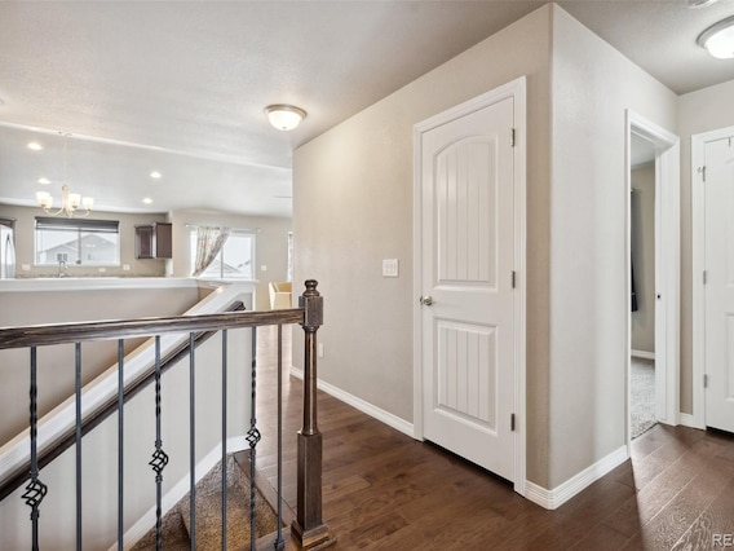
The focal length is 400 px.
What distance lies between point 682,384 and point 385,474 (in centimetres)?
225

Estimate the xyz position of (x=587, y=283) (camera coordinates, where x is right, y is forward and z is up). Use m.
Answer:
(1.16, 2.05, -0.04)

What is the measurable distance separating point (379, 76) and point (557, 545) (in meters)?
2.71

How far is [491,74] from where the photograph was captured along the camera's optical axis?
2.13 metres

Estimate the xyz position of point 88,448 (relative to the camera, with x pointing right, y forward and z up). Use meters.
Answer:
(-1.52, 2.24, -0.94)

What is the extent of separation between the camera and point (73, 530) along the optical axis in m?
2.27

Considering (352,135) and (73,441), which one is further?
(352,135)

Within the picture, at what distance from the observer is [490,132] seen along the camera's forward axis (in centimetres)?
211

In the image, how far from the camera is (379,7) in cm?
193

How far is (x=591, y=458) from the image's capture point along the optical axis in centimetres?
206

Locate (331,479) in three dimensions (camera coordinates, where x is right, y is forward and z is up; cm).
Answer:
(-19, 217, -110)

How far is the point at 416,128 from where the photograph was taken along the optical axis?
8.57 ft

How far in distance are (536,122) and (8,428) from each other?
12.5ft

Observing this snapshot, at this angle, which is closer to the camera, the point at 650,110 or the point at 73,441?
the point at 73,441

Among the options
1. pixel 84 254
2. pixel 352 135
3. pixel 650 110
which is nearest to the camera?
pixel 650 110

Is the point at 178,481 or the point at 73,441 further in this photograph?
the point at 178,481

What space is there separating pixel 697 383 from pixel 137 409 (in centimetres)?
364

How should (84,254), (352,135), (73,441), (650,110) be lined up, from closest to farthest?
(73,441) < (650,110) < (352,135) < (84,254)

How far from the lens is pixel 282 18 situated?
2.04 m

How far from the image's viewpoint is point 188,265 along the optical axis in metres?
8.94

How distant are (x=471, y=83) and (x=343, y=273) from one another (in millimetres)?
1807

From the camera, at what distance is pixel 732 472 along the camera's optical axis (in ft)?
6.88

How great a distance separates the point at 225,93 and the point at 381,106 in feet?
3.69
